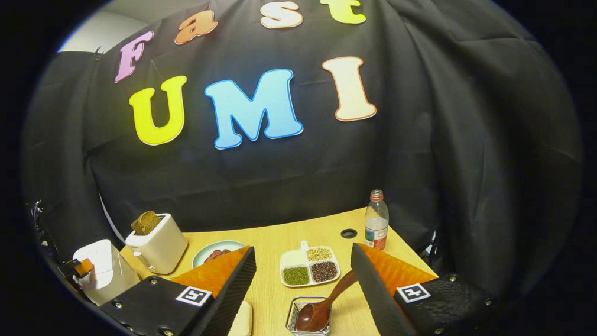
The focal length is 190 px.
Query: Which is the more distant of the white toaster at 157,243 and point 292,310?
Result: The white toaster at 157,243 is deeper.
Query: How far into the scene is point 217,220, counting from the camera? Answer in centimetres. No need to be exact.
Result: Roughly 71 cm.
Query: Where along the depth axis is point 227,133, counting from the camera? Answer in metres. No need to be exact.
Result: Roughly 0.64 m.
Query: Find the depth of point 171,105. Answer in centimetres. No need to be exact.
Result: It's about 59 cm away.
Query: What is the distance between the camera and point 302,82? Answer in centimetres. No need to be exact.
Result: Close to 63 cm.
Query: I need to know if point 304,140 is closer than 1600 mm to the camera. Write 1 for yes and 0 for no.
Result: 1
